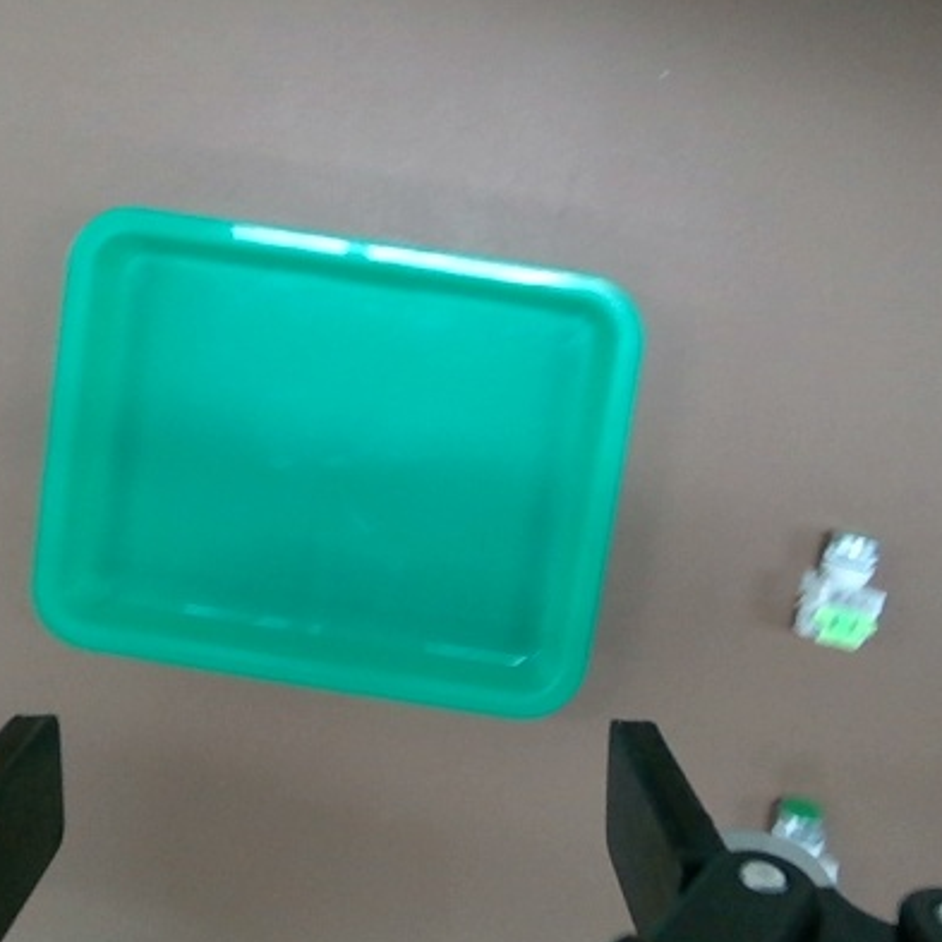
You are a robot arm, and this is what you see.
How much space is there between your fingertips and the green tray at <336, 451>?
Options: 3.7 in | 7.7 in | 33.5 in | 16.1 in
16.1 in
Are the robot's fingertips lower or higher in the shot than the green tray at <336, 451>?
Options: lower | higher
lower
